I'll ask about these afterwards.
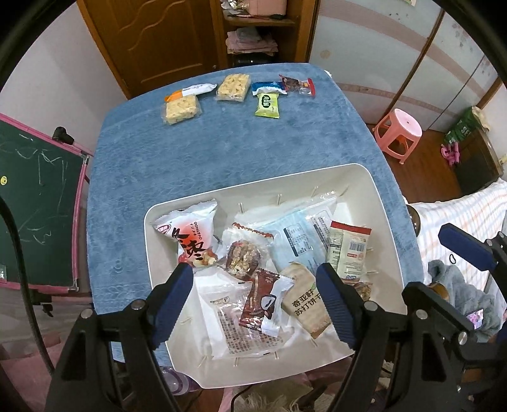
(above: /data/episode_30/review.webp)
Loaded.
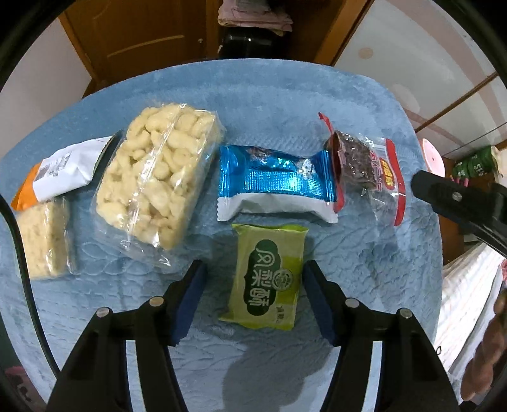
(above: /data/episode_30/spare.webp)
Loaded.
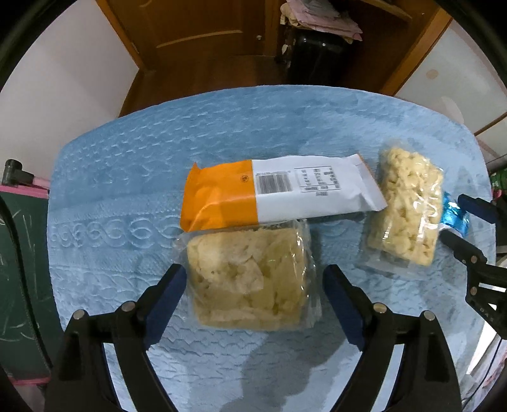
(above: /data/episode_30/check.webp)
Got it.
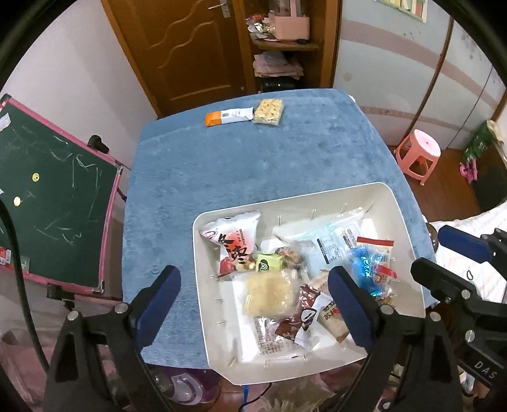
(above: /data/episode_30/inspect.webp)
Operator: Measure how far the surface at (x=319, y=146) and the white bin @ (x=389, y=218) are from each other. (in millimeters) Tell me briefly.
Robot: Around 226mm.
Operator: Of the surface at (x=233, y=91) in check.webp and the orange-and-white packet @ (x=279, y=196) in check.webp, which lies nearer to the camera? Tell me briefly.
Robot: Should be the orange-and-white packet @ (x=279, y=196) in check.webp.
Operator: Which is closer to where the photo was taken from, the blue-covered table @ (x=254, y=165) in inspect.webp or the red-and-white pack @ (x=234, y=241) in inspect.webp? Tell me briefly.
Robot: The red-and-white pack is nearer.
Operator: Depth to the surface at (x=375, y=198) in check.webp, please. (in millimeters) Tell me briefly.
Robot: 100mm or so.
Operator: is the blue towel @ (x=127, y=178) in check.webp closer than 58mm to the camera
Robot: no
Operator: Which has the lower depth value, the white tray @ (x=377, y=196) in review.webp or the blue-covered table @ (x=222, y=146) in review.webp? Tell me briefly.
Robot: The white tray is closer.
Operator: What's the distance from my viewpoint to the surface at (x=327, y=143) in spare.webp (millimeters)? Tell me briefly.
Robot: Close to 121mm.
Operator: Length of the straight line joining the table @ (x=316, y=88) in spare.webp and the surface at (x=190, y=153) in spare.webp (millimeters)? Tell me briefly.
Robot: Best guess: 128mm.
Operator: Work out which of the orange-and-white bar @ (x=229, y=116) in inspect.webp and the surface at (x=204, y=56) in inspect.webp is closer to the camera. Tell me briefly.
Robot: It's the orange-and-white bar @ (x=229, y=116) in inspect.webp.
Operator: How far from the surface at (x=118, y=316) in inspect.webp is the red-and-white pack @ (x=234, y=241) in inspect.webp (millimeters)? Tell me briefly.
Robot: Best guess: 216mm.
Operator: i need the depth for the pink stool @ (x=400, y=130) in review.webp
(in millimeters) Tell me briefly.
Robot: Roughly 882mm.
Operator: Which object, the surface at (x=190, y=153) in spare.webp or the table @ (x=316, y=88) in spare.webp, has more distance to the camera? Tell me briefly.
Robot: The table @ (x=316, y=88) in spare.webp, by depth.
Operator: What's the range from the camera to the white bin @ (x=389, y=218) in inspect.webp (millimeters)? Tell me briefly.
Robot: The white bin @ (x=389, y=218) in inspect.webp sits about 267mm away.
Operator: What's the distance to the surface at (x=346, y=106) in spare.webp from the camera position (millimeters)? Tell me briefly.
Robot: Around 142mm.
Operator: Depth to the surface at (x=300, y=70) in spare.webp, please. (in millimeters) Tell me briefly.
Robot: 143mm from the camera.
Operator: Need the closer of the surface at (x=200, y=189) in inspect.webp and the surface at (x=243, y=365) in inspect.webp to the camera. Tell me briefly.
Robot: Should be the surface at (x=243, y=365) in inspect.webp.
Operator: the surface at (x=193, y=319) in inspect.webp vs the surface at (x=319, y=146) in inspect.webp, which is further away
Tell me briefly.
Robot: The surface at (x=319, y=146) in inspect.webp, it's more distant.
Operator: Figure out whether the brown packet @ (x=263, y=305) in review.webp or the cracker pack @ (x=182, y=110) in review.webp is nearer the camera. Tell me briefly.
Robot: The nearer one is the brown packet.
